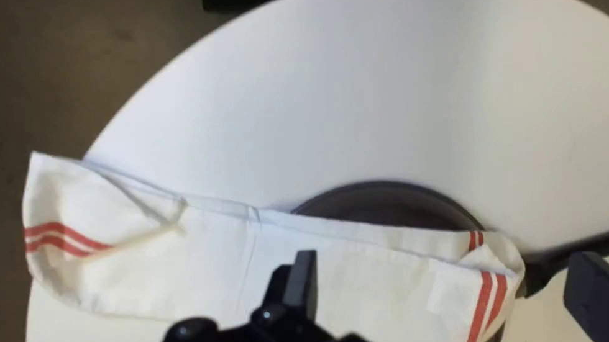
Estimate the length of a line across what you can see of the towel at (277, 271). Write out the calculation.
Physical size ≈ 51.0 cm
Endpoints: (25, 227), (510, 312)
Apparent size = √((510 - 25)² + (312 - 227)²) = 492 px
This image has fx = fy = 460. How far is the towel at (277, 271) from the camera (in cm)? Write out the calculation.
Depth = focal length × physical size / apparent size = 460 × 51.0 / 492 = 47.7 cm
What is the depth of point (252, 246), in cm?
47.9
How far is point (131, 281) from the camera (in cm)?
48.7
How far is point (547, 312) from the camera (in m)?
0.58
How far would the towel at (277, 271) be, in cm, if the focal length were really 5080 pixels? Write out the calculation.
Depth = focal length × physical size / apparent size = 5080 × 51.0 / 492 = 526.6 cm
